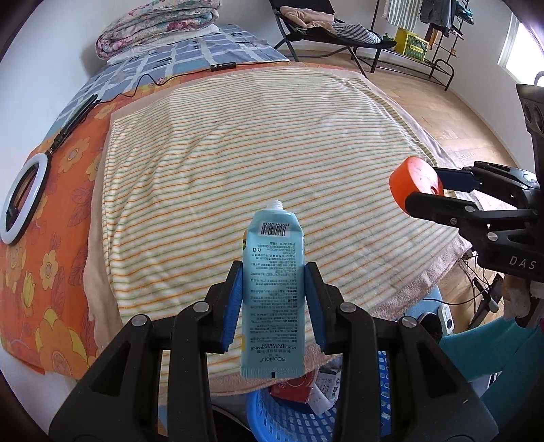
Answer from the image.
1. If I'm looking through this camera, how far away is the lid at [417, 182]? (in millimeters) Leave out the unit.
123
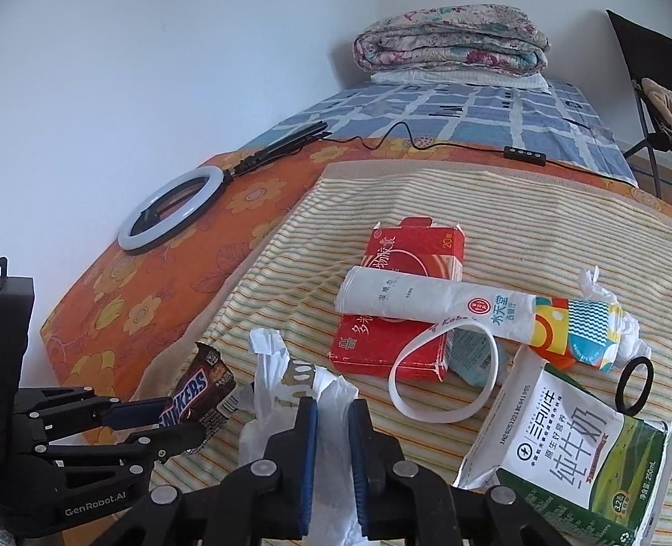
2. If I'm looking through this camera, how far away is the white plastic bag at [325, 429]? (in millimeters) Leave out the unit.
114
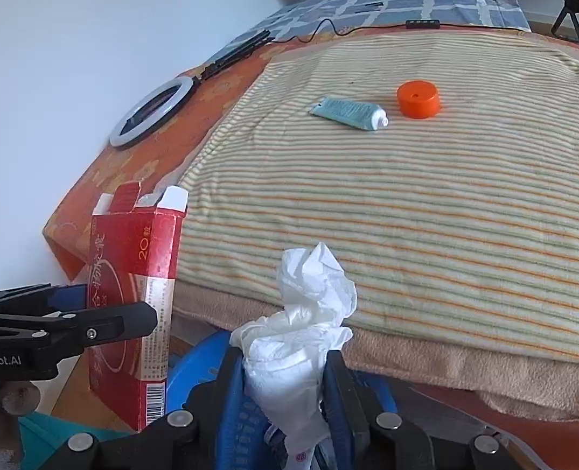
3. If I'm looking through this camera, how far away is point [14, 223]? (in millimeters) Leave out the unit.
628
